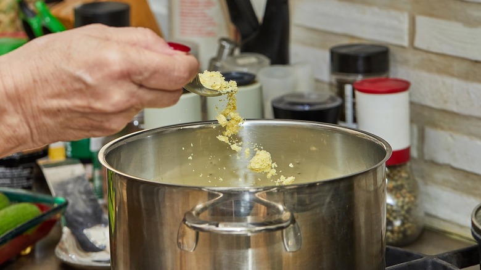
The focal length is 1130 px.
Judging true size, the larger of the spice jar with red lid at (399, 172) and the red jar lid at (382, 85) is the spice jar with red lid.
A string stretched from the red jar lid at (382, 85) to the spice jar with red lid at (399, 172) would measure 9.4 centimeters.
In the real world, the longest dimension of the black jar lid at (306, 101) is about 7.5 centimeters.
